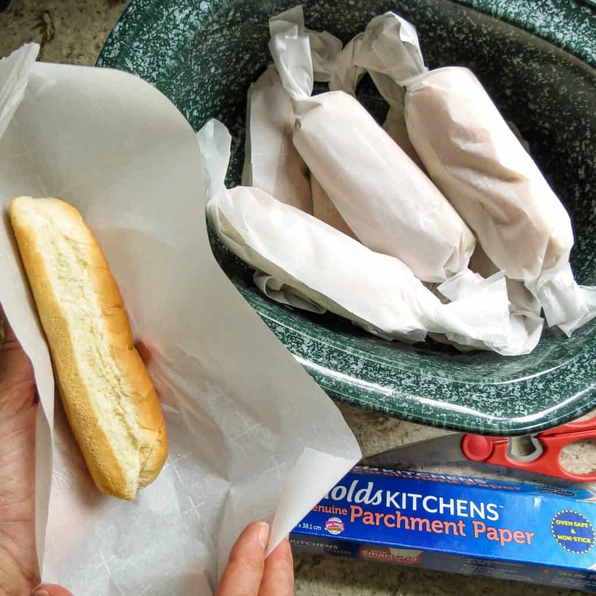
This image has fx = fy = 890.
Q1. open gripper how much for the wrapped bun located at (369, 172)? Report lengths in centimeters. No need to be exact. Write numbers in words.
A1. Five centimetres.

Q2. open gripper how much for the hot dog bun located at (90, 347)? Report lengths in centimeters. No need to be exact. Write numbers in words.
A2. Four centimetres.

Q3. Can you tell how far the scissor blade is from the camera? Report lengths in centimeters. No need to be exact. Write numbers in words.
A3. Sixty centimetres.

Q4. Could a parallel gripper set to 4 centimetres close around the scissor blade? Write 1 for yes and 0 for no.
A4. 1

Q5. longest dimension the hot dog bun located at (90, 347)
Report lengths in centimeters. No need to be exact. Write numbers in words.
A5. Sixteen centimetres.

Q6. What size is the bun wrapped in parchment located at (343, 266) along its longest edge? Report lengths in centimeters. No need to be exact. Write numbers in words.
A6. Nineteen centimetres.

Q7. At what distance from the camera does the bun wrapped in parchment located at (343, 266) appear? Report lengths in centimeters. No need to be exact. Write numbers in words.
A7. Forty-eight centimetres.

